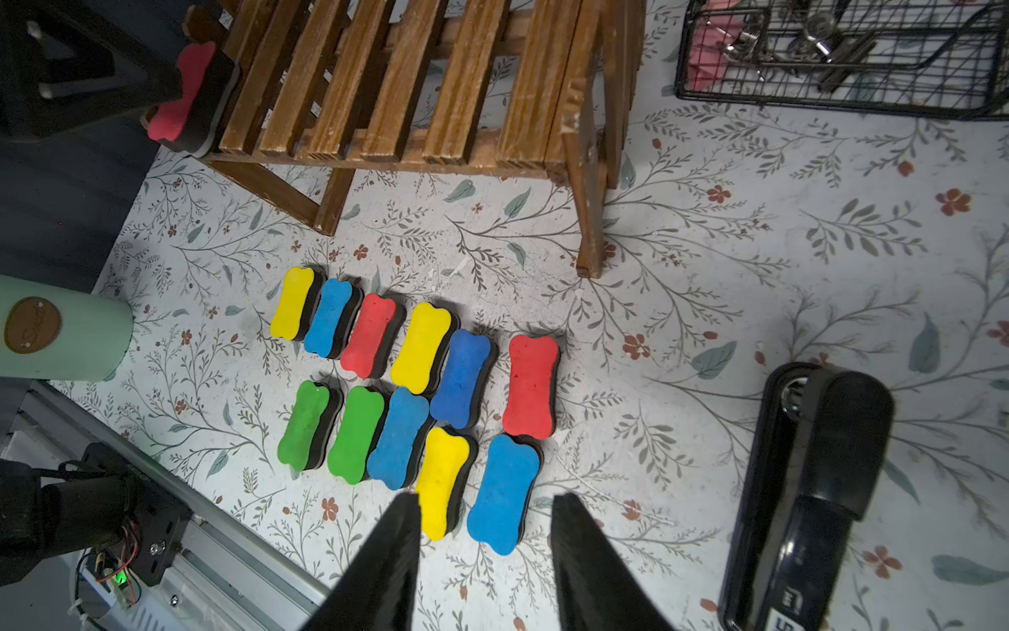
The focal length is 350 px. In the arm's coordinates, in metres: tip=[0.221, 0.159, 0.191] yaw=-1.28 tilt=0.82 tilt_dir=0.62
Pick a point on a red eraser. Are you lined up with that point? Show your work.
Red eraser: pixel (534, 353)
Where the gripper would land if it went straight down: (571, 459)
Offset right in the picture: about -0.022 m
Offset up in the picture: about 0.071 m
Picture right, in the arm's axes = (cos(yaw), sin(yaw)) = (cos(-1.28), sin(-1.28)) = (0.287, -0.958)
Picture up, in the arm's axes = (-sin(yaw), cos(yaw)) = (0.958, 0.287)
Move = offset right * picture right + offset up * picture up = -0.022 * (0.287, -0.958) + 0.071 * (0.958, 0.287) = (0.062, 0.041) m
Goal = tip + move = (0.221, 0.159) + (0.062, 0.041) = (0.283, 0.200) m
Length of the move = sqrt(0.062^2 + 0.041^2) = 0.074 m
Lined up (within 0.02 m)? 0.074 >= 0.02, so no
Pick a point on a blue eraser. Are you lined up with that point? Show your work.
Blue eraser: pixel (495, 520)
Where the gripper would land if it went straight down: (571, 459)
Offset right in the picture: about -0.054 m
Offset up in the picture: about -0.039 m
Picture right, in the arm's axes = (cos(yaw), sin(yaw)) = (cos(-1.28), sin(-1.28)) = (0.287, -0.958)
Picture up, in the arm's axes = (-sin(yaw), cos(yaw)) = (0.958, 0.287)
Move = offset right * picture right + offset up * picture up = -0.054 * (0.287, -0.958) + (-0.039) * (0.958, 0.287) = (-0.053, 0.041) m
Goal = tip + move = (0.221, 0.159) + (-0.053, 0.041) = (0.168, 0.200) m
Length of the move = sqrt((-0.053)^2 + 0.041^2) = 0.067 m
Lined up (within 0.02 m)? 0.067 >= 0.02, so no
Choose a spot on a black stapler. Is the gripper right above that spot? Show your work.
Black stapler: pixel (825, 421)
Where the gripper would land if it went straight down: (571, 459)
Offset right in the picture: about 0.132 m
Offset up in the picture: about 0.024 m
Picture right, in the arm's axes = (cos(yaw), sin(yaw)) = (cos(-1.28), sin(-1.28)) = (0.287, -0.958)
Picture up, in the arm's axes = (-sin(yaw), cos(yaw)) = (0.958, 0.287)
Move = offset right * picture right + offset up * picture up = 0.132 * (0.287, -0.958) + 0.024 * (0.958, 0.287) = (0.061, -0.120) m
Goal = tip + move = (0.221, 0.159) + (0.061, -0.120) = (0.282, 0.039) m
Length of the move = sqrt(0.061^2 + (-0.120)^2) = 0.135 m
Lined up (within 0.02 m)? 0.135 >= 0.02, so no
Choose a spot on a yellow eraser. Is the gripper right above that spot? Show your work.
Yellow eraser: pixel (450, 452)
Where the gripper would land if it went straight down: (571, 459)
Offset right in the picture: about -0.091 m
Offset up in the picture: about 0.003 m
Picture right, in the arm's axes = (cos(yaw), sin(yaw)) = (cos(-1.28), sin(-1.28)) = (0.287, -0.958)
Picture up, in the arm's axes = (-sin(yaw), cos(yaw)) = (0.958, 0.287)
Move = offset right * picture right + offset up * picture up = -0.091 * (0.287, -0.958) + 0.003 * (0.958, 0.287) = (-0.023, 0.088) m
Goal = tip + move = (0.221, 0.159) + (-0.023, 0.088) = (0.198, 0.247) m
Length of the move = sqrt((-0.023)^2 + 0.088^2) = 0.091 m
Lined up (within 0.02 m)? 0.091 >= 0.02, so no
